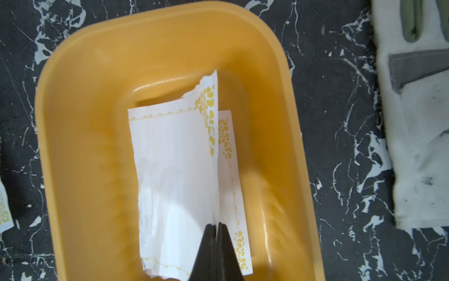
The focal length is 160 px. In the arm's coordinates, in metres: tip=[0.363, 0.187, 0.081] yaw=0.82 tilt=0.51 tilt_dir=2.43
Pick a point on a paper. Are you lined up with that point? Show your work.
Paper: pixel (180, 128)
Going straight down, the gripper lands at: (218, 232)
Gap right in the image ~ -0.037 m
Gap up in the image ~ 0.064 m
Image right, in the arm's axes = (cos(yaw), sin(yaw)) = (cos(0.82), sin(0.82)) = (0.682, 0.731)
Image up, in the arm's axes = (-sin(yaw), cos(yaw)) = (-0.731, 0.682)
Move = gap right * image right + gap up * image up = -0.037 * (0.682, 0.731) + 0.064 * (-0.731, 0.682) = (-0.072, 0.017) m
Target = tip + move = (0.363, 0.187) + (-0.072, 0.017) = (0.291, 0.204) m
Distance to move = sqrt((-0.072)**2 + 0.017**2) = 0.074 m
Lined up (within 0.02 m)? 0.074 >= 0.02, so no
